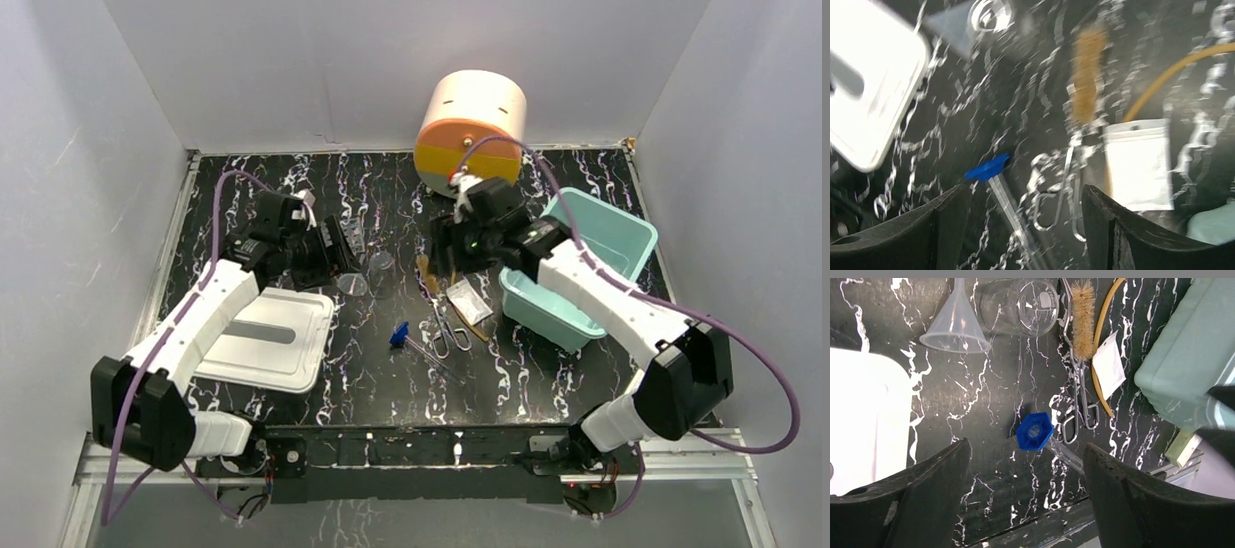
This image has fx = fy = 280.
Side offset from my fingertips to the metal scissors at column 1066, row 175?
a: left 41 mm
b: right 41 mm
b

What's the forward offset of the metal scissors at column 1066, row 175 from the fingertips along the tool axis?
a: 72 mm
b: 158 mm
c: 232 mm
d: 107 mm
d

